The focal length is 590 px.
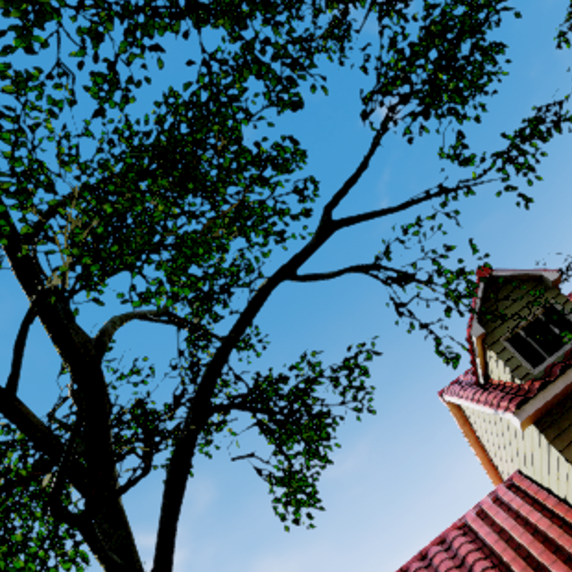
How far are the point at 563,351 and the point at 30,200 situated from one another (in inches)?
393

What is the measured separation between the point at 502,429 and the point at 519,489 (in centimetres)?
163

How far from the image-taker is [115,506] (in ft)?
36.0

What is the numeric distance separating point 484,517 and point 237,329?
7970 millimetres

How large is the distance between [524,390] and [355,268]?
450cm

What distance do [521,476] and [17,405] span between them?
1076 cm

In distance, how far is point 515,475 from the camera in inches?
555

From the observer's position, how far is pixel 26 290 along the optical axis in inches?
459

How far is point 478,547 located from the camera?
42.0 ft

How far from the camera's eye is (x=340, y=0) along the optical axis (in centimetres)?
1219

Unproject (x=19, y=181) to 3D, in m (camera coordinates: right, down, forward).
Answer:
(-3.77, -1.59, 9.46)

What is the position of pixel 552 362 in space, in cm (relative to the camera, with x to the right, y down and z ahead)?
(551, 158, 1153)

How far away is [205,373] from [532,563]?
7.34 m

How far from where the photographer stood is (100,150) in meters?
14.1

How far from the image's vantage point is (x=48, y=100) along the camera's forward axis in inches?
425

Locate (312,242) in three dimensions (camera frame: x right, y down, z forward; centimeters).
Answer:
(53, -79, 1040)

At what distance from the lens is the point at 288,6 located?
14587mm

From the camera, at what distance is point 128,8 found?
29.0 feet
